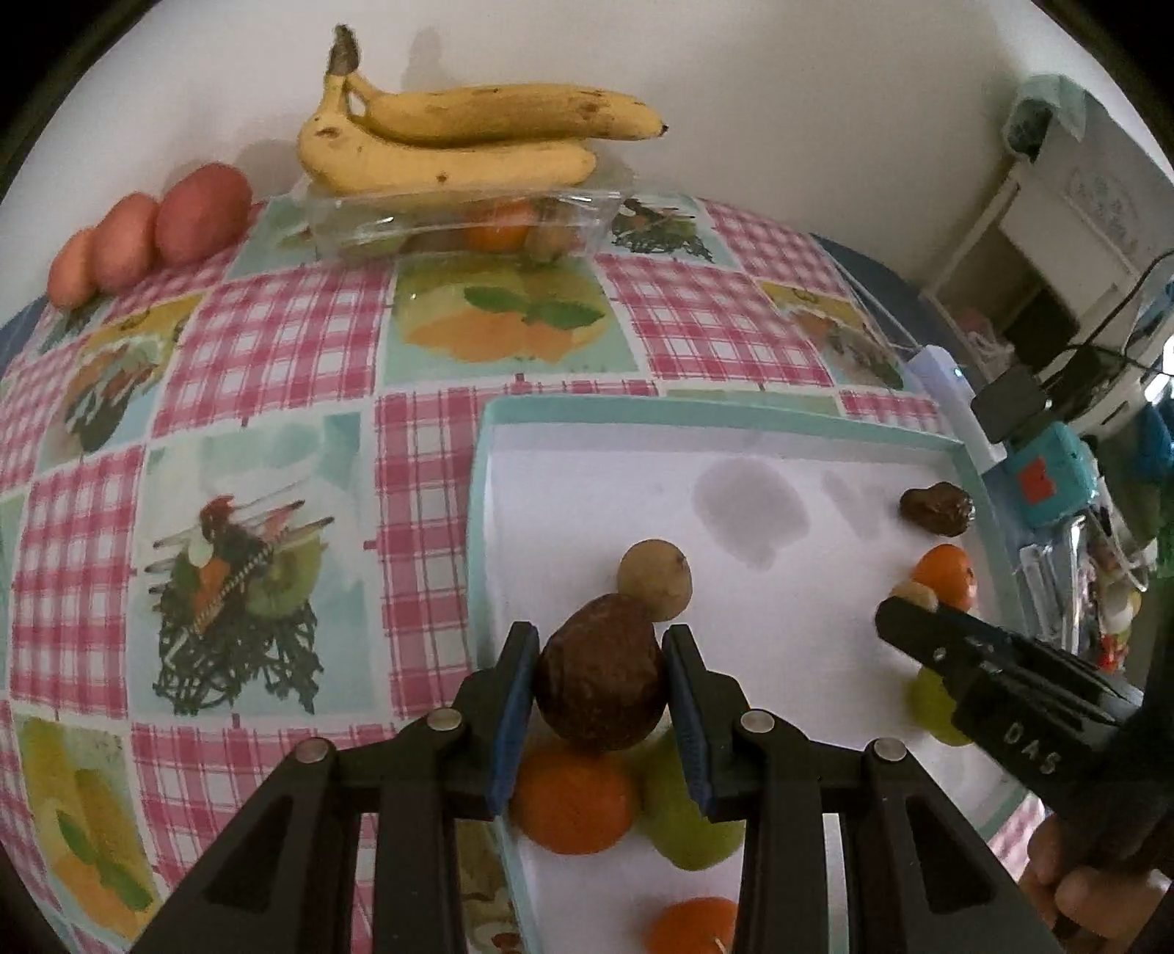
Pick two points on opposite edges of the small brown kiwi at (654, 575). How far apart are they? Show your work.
True size ≈ 2.6 cm
Edge pixels: (626, 551), (688, 603)
Size in the image = √((688 - 626)² + (603 - 551)²) = 81 px
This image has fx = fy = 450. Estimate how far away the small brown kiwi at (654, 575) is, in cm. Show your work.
Depth = focal length × true size / size in the image = 450 × 2.6 / 81 = 14.4 cm
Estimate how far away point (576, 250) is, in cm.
23.6
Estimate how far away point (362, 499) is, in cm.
14.9
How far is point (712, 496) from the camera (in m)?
0.18
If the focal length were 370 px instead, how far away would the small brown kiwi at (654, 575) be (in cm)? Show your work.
Depth = focal length × true size / size in the image = 370 × 2.6 / 81 = 11.9 cm
